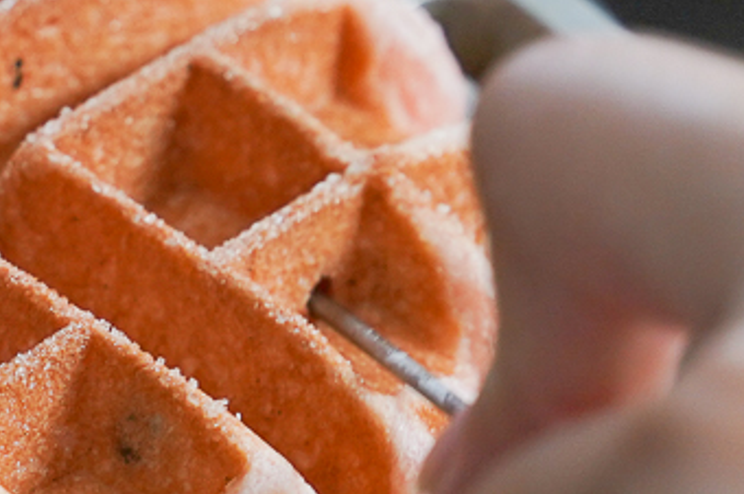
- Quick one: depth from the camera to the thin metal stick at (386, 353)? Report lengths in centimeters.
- 48.2 cm.
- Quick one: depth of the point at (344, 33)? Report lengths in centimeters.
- 52.2 cm.
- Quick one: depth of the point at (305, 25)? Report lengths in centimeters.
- 51.5 cm.
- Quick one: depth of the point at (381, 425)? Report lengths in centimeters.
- 45.8 cm.
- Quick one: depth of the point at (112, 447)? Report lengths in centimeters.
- 46.2 cm.
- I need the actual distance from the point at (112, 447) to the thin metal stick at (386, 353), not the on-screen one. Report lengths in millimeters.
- 41 mm.
